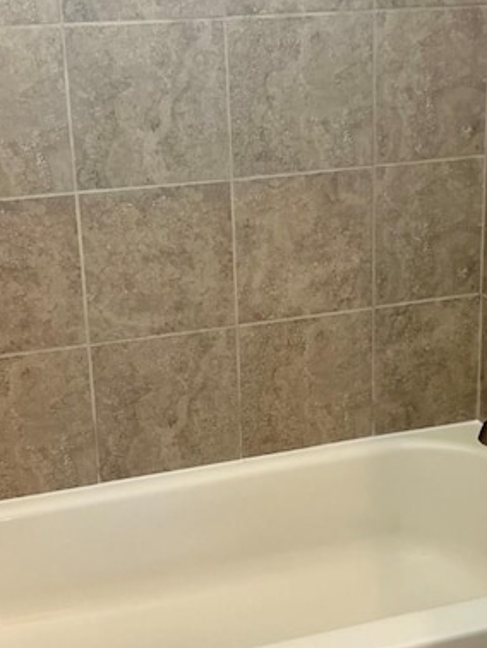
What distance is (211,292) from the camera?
2305mm

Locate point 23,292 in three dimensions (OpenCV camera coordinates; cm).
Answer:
(-44, -6, 219)

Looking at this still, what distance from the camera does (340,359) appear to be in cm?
245

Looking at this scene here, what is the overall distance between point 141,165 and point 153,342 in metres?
0.38

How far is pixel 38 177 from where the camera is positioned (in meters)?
2.13

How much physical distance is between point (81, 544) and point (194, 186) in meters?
0.80

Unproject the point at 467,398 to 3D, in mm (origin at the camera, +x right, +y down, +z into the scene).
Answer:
(530, 176, 2584)

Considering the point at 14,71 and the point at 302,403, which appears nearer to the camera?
the point at 14,71

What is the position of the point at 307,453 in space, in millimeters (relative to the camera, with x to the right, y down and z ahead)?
(146, 293, 2490)

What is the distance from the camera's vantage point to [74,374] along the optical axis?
7.46ft

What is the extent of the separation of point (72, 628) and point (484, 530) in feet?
3.05

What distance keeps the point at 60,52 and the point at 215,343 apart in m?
0.68

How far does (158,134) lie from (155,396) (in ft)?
1.84

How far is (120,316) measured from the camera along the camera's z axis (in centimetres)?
226

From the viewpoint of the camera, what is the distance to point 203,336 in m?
2.33

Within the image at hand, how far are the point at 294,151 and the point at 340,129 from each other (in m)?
0.11

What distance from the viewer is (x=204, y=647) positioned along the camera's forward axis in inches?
89.7

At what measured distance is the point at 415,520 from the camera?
256 cm

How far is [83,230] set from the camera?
2.18 meters
